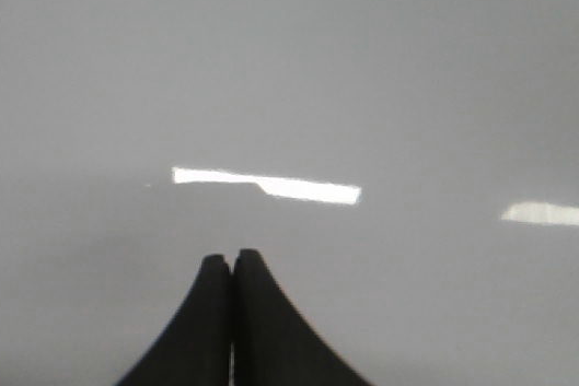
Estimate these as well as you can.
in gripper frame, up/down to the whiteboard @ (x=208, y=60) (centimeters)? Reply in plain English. To line the gripper up with the whiteboard @ (x=208, y=60) in its own frame, it must move 3.4 cm up.
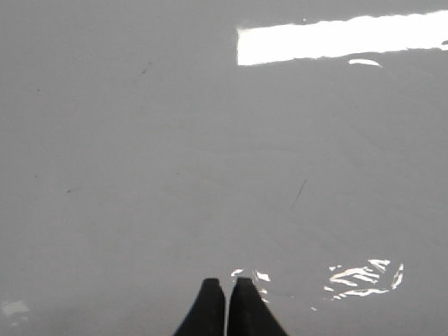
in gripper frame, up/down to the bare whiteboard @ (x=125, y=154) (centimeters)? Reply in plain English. To line the gripper up with the bare whiteboard @ (x=125, y=154) in its own frame, it must move 1.2 cm up.
